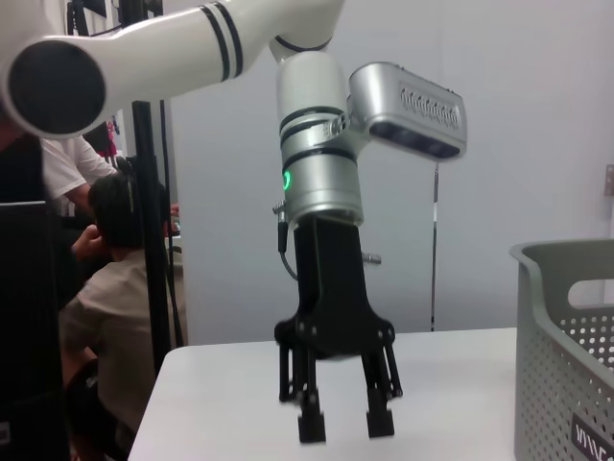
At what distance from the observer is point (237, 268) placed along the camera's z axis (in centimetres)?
89.4

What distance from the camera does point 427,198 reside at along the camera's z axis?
2.846 feet

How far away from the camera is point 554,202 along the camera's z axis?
2.789 ft

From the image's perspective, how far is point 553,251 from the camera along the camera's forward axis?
1.713 ft

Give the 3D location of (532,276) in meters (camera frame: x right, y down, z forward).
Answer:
(0.166, 0.032, 0.440)

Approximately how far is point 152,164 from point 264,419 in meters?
0.627

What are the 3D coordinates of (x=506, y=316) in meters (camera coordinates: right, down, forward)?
(0.302, 0.130, 0.914)

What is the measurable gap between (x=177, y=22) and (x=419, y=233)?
54.2cm

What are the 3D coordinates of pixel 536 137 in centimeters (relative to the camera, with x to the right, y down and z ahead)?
(31.7, -13.5, 82.9)

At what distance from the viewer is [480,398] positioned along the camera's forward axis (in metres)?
0.642

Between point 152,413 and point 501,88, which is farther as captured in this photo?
point 501,88

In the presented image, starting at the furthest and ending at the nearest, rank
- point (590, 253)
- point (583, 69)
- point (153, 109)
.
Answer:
1. point (153, 109)
2. point (583, 69)
3. point (590, 253)

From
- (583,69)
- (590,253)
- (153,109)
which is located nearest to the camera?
(590,253)

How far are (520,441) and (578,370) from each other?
145mm

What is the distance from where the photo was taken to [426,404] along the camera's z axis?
628 mm

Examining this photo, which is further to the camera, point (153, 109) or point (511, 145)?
point (153, 109)

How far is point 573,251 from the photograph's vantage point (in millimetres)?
527

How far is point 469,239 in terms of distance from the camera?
0.881 meters

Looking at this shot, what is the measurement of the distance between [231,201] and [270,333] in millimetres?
219

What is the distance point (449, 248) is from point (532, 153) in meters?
0.181

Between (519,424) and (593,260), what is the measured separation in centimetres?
16.3

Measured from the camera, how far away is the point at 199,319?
915 millimetres

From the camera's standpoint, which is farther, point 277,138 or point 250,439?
point 277,138
